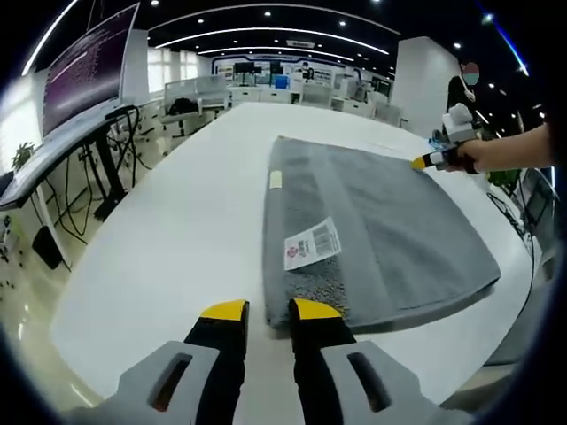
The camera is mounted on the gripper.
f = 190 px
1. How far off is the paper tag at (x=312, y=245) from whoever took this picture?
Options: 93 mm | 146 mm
146 mm
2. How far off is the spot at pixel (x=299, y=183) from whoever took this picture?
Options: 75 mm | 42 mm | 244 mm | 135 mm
244 mm
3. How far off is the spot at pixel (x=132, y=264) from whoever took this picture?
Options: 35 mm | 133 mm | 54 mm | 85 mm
133 mm
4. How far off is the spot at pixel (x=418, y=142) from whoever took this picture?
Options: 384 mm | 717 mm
717 mm
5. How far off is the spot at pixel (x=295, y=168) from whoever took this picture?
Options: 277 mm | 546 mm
277 mm
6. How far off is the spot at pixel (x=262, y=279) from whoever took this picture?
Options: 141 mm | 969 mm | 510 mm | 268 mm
141 mm
